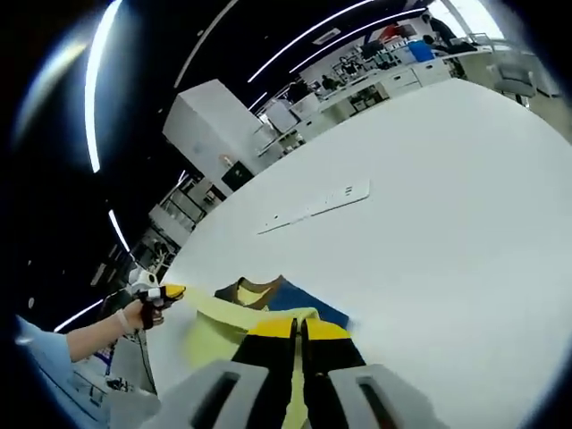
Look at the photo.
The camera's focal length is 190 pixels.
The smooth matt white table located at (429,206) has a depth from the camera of 7.4 inches.
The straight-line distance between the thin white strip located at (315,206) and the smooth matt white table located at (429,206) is 8.9 inches.
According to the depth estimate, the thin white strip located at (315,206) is 14.7 inches from the camera.
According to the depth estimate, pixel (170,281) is 39.5 inches from the camera.
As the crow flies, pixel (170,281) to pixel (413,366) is 51.5 inches.
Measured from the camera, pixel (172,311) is 22.1 inches away.
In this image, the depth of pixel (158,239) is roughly 183.9 inches.
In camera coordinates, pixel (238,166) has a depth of 101.5 inches.
